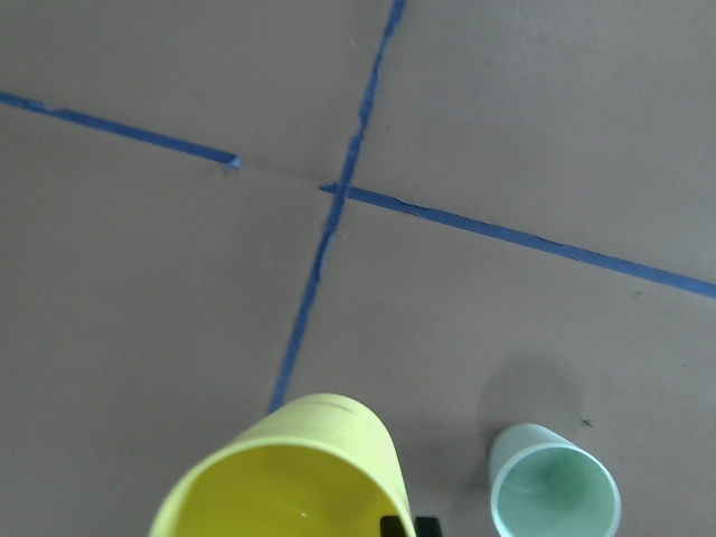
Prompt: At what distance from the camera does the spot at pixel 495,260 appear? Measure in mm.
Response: 404 millimetres

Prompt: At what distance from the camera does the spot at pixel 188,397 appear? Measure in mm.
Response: 429 millimetres

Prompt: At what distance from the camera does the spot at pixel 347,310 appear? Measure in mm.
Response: 416 millimetres

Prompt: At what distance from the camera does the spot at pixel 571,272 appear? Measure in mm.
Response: 399 millimetres

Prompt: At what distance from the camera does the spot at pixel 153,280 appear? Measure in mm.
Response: 433 millimetres

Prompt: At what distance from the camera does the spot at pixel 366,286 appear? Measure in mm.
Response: 415 millimetres

